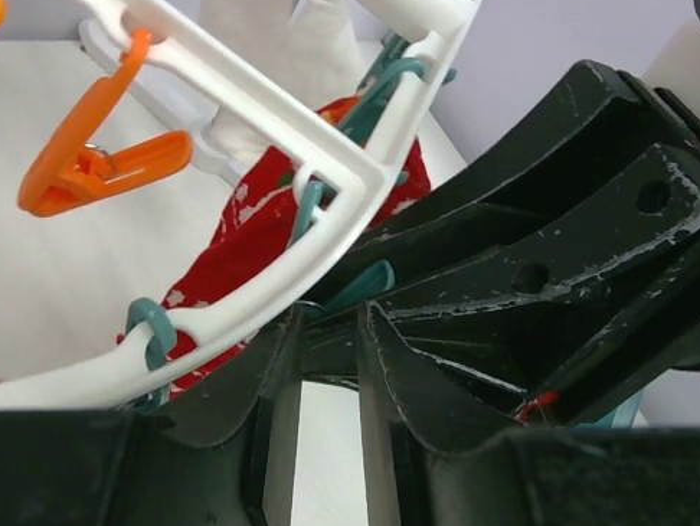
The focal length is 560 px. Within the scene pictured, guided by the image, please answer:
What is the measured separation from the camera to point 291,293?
129 mm

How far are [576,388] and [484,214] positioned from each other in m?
0.059

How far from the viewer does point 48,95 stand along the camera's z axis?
52.5 centimetres

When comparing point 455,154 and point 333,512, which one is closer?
point 333,512

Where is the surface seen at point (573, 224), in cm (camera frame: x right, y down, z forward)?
(5.5, -1.0, 14.2)

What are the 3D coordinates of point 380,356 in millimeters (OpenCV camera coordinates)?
(6, 17, 104)

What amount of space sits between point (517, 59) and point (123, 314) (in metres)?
0.637

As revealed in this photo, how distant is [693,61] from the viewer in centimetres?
15.2

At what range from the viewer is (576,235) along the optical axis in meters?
0.140

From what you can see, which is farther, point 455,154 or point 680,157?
point 455,154

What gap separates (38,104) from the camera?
51.5 centimetres

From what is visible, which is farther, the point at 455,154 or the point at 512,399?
the point at 455,154

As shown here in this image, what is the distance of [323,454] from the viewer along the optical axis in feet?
1.644

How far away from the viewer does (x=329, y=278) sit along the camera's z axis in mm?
170

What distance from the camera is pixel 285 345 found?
0.111 m

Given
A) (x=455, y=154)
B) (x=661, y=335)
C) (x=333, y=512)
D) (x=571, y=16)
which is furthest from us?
(x=455, y=154)

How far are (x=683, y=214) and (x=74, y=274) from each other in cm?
45.0

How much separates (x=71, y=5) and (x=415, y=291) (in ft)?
1.861

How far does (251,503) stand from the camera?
6.2 cm

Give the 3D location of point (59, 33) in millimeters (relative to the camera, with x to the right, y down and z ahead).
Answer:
(-306, -241, 566)

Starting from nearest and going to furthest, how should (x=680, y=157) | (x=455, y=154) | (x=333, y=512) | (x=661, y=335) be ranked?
1. (x=680, y=157)
2. (x=661, y=335)
3. (x=333, y=512)
4. (x=455, y=154)

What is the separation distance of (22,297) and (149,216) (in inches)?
5.40
